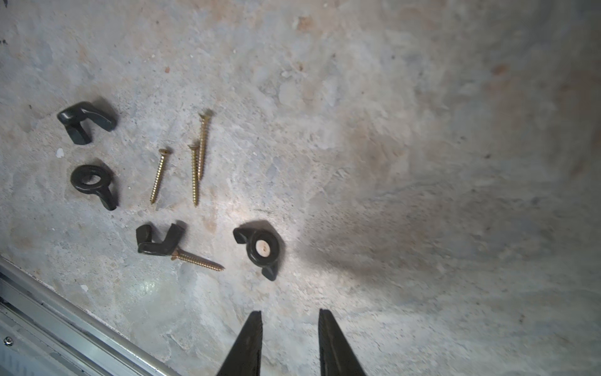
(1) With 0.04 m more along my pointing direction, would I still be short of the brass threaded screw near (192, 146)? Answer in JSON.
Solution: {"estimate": true}
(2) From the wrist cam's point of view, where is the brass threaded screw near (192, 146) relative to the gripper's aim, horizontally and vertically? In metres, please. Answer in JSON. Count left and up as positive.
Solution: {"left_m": 0.061, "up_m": 0.056}
